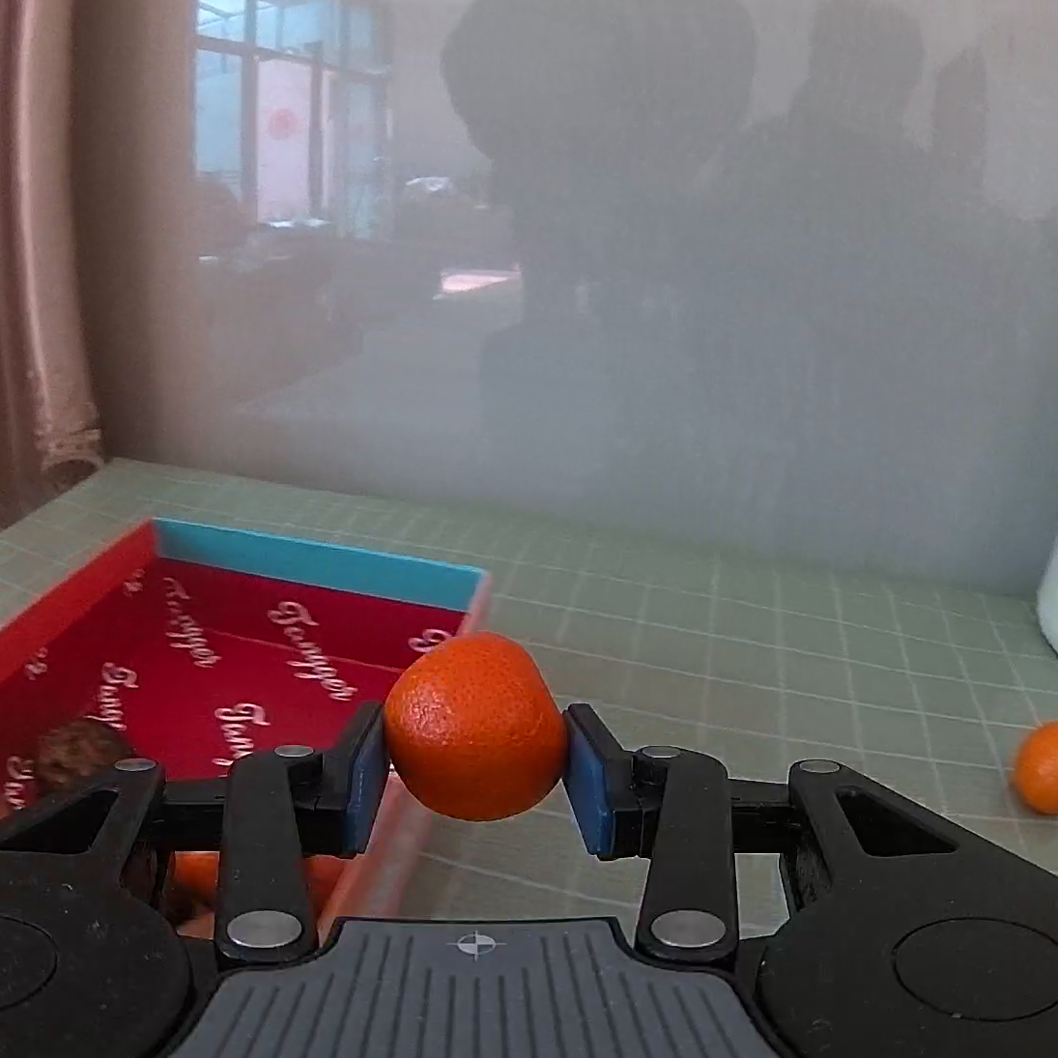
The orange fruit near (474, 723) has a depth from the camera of 12 cm.
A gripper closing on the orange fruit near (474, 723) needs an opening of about 3 cm.
